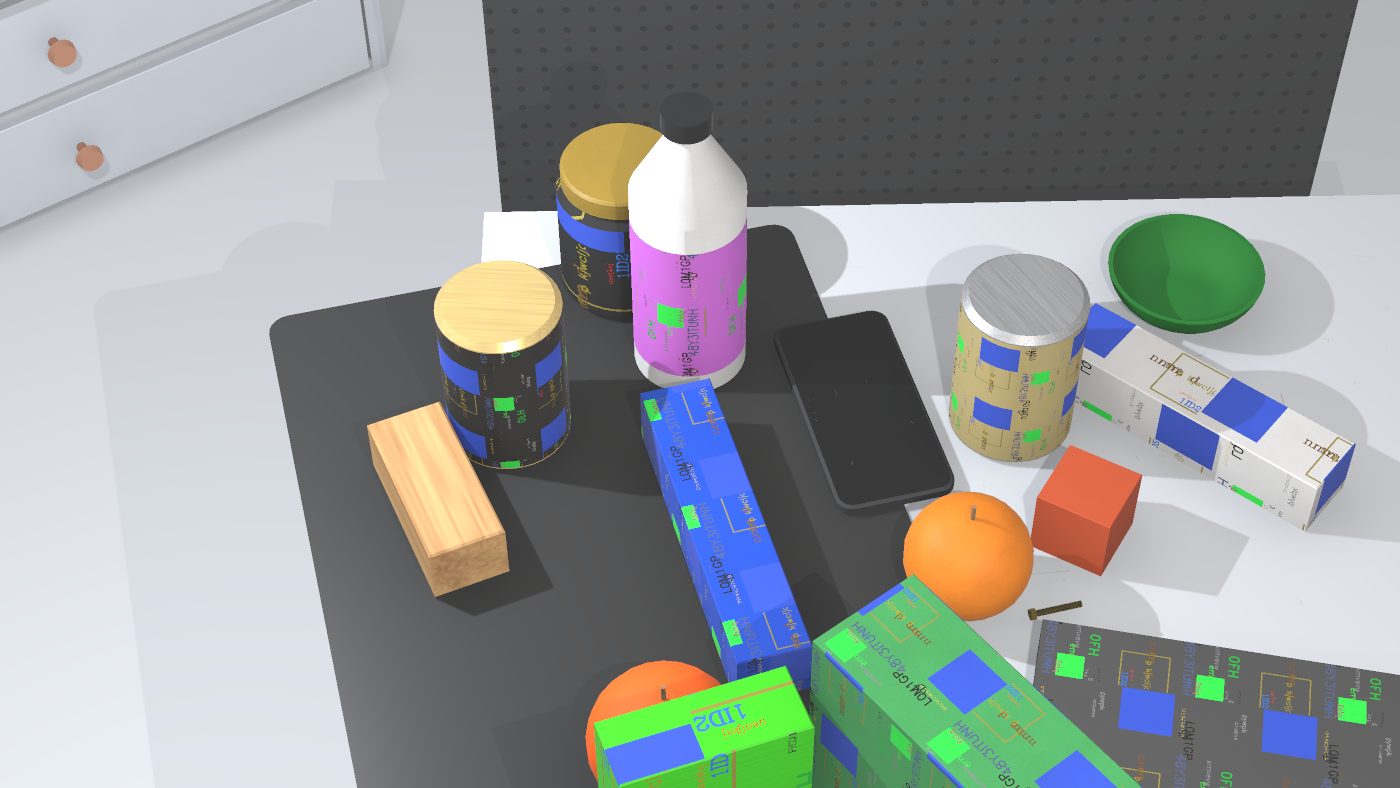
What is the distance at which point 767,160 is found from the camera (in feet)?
6.12

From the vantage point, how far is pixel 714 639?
1.36 metres

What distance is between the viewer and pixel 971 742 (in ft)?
3.46

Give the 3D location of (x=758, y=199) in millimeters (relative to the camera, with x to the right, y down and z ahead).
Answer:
(46, -153, 1897)

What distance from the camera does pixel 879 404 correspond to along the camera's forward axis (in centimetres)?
146.7

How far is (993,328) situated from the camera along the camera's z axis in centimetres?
137.2

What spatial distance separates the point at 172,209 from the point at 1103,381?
1.33 m

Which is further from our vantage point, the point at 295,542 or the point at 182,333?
the point at 182,333

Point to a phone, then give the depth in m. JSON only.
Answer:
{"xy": [863, 413], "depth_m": 1.462}

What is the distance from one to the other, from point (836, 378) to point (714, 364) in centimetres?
7.6

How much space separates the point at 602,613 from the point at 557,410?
130 millimetres

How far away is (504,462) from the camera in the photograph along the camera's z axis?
1.44 m

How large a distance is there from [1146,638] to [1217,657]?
0.04m

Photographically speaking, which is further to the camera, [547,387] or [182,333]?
[182,333]

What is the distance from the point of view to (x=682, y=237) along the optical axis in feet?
4.55

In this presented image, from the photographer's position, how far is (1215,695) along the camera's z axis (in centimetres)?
130.0

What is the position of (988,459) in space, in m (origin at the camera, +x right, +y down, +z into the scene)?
(0.173, 0.039, 1.450)

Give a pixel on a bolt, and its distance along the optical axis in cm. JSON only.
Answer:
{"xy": [1053, 609], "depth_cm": 137.0}

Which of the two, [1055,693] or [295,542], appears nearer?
[1055,693]
